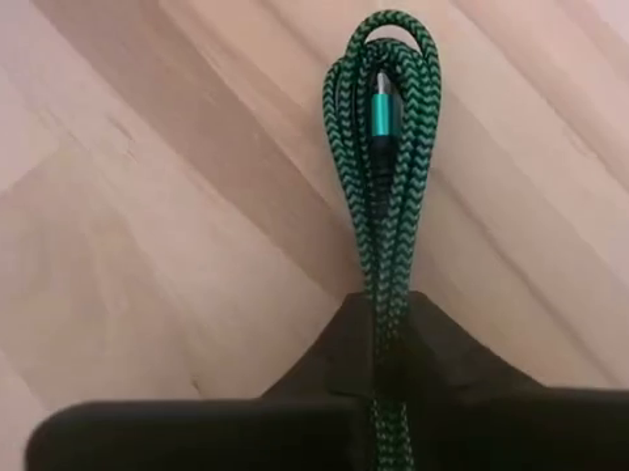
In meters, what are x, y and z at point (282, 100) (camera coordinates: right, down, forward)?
(-0.009, -0.038, 0.119)

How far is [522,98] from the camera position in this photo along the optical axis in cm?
11.5

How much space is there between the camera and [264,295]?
11.5cm

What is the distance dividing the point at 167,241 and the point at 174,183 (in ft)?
0.05

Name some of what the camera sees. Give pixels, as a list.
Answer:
- coiled green braided USB cable (381,196)

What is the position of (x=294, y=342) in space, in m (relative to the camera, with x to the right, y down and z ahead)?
(-0.005, 0.029, 0.114)

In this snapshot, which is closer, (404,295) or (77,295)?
(404,295)

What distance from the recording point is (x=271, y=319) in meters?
0.12

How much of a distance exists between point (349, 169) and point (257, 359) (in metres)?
0.06

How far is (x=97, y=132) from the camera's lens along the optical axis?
12.2cm

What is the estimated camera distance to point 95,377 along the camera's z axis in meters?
0.12

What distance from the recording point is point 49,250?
0.12 metres

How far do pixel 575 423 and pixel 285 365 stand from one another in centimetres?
8.7

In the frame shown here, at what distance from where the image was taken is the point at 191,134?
0.12 meters

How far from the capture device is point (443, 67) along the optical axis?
0.12 metres

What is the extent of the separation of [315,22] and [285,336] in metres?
0.09

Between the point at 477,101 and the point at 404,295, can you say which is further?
the point at 477,101
